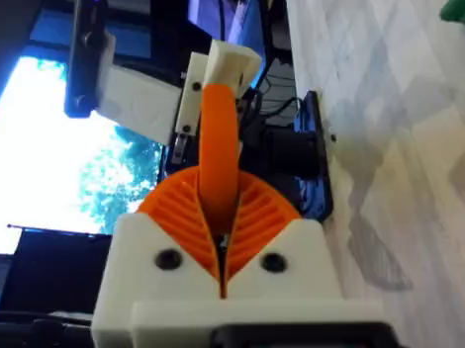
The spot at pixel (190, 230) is 184 mm above the table.
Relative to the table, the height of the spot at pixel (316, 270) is 154 mm.
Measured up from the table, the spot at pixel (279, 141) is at 61 mm.
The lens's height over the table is 191 mm.
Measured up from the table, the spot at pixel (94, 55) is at 286 mm.
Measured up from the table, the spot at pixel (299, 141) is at 34 mm.
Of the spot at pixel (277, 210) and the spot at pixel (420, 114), the spot at pixel (420, 114) is lower.
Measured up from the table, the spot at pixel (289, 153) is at 46 mm.
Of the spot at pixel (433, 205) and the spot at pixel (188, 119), the spot at pixel (433, 205) is lower.
